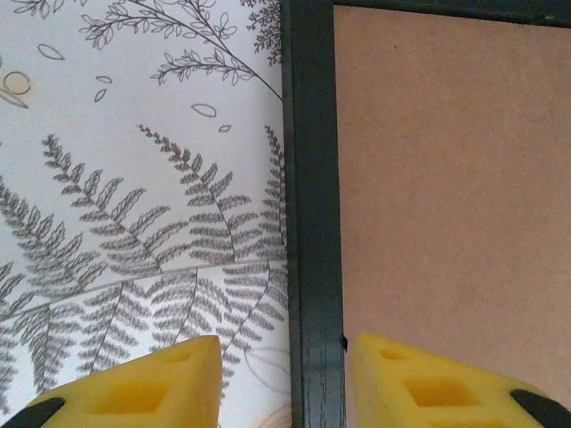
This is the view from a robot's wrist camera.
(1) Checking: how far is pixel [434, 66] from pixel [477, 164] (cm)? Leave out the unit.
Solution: 4
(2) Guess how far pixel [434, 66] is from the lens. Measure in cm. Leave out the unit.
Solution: 15
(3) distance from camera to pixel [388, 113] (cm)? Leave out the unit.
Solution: 15
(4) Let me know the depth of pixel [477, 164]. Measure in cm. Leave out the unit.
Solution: 16
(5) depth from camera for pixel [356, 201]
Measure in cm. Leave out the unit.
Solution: 14
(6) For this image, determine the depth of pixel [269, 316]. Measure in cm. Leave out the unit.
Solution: 14
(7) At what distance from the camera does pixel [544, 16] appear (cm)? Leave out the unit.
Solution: 16
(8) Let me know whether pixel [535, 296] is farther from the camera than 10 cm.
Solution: yep
